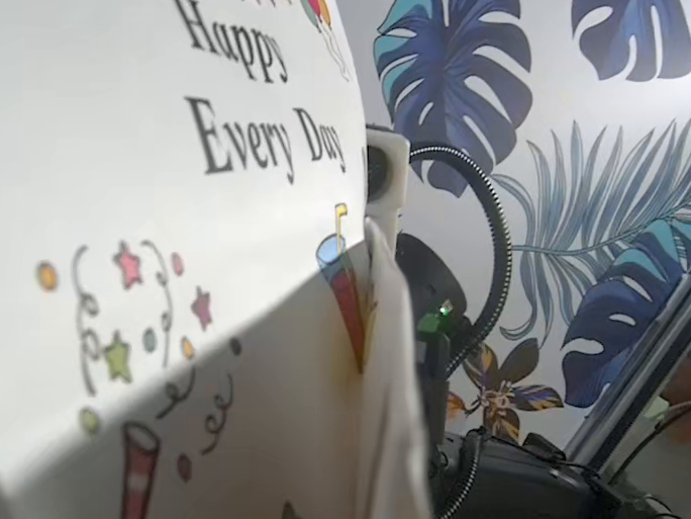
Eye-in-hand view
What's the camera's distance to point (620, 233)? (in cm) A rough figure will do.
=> That's 81 cm.
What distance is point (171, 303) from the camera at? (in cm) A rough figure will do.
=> Roughly 8 cm from the viewpoint.
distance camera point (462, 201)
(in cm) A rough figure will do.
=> Roughly 78 cm from the viewpoint.
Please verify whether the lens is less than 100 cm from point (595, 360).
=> yes
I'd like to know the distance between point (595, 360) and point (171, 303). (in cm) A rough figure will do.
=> 80 cm
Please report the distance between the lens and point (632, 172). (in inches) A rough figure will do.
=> About 32 in.
